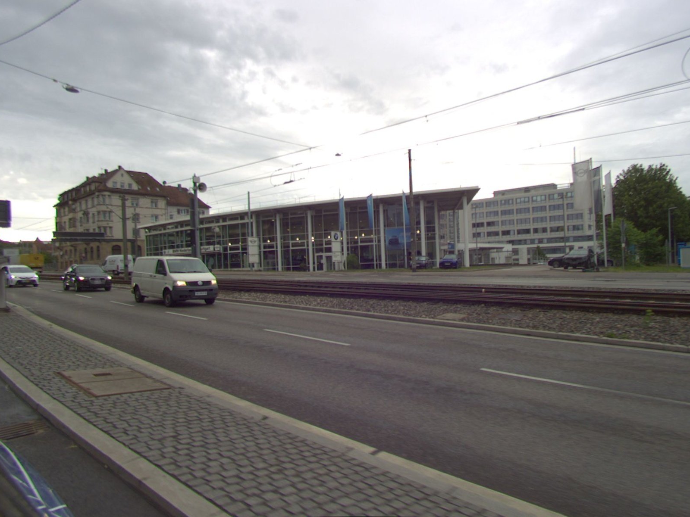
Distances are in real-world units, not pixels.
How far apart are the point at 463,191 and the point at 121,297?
122 ft

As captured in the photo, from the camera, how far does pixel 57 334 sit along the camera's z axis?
10.4 metres

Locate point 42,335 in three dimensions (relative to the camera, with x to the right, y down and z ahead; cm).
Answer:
(-677, 168, 997)

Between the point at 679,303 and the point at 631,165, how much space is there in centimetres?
4754

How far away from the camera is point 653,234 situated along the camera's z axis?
43240 mm

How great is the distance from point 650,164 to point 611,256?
23.3 m

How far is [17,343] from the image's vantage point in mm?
8721

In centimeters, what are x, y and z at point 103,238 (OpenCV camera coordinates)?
(-4246, -337, 7772)

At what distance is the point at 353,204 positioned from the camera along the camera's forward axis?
5563 centimetres

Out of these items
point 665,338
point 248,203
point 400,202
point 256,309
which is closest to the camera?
point 665,338

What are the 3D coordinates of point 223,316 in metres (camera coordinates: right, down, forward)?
(-4.03, 1.87, 14.53)

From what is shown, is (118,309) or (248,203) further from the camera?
(248,203)

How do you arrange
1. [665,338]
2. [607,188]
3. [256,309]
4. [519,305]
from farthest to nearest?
[607,188]
[256,309]
[519,305]
[665,338]

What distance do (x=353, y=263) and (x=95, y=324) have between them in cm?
3983

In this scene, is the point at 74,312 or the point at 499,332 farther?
the point at 74,312

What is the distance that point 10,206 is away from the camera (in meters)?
47.4

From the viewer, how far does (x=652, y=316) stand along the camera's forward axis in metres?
10.1

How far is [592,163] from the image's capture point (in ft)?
102

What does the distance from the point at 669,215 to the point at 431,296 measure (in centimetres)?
4400

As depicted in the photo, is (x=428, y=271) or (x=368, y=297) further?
(x=428, y=271)

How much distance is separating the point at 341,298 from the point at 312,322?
508cm

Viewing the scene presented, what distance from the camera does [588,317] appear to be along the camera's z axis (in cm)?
1052

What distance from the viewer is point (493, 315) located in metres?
12.0
